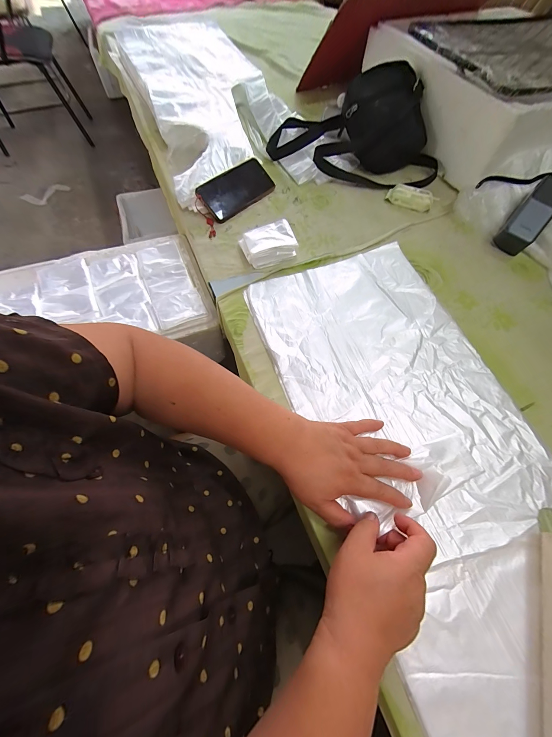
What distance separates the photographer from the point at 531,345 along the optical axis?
0.446 meters

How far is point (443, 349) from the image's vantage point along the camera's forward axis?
43.2cm

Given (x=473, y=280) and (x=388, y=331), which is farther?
(x=473, y=280)

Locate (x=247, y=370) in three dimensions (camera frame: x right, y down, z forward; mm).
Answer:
(-43, 3, 417)

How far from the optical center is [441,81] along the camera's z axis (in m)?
0.550

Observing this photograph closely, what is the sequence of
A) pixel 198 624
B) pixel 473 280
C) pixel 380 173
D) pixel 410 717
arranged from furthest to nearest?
1. pixel 380 173
2. pixel 473 280
3. pixel 410 717
4. pixel 198 624

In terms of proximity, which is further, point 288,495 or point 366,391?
point 288,495

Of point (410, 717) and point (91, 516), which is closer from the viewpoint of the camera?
point (91, 516)

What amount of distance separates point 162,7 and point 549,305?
172.4cm

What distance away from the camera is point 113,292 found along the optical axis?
520 millimetres

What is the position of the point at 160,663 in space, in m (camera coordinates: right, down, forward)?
(-0.073, 0.187, 0.176)

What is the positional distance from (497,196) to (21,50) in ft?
6.703

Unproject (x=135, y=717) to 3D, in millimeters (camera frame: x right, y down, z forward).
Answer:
(-78, 193, 153)

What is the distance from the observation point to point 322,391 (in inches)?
15.72

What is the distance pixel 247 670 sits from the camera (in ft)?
0.925

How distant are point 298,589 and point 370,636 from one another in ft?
0.882

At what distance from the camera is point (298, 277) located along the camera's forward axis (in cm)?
48.9

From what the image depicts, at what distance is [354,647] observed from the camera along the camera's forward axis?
0.219 metres

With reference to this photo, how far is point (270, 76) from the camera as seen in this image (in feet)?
2.645

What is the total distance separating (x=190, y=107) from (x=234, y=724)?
1042 mm

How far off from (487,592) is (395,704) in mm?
144

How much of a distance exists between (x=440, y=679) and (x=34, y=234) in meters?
2.116

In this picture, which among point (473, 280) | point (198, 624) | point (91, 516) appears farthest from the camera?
point (473, 280)
